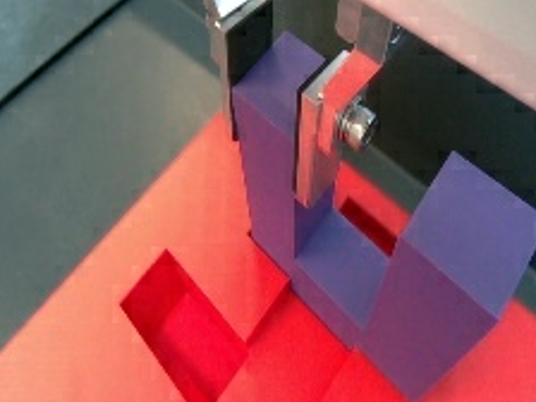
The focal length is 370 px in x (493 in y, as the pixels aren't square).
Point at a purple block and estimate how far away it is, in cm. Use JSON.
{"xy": [467, 245], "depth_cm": 10.5}
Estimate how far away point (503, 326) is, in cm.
17.5
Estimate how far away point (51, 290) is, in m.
0.267
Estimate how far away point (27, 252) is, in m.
0.282
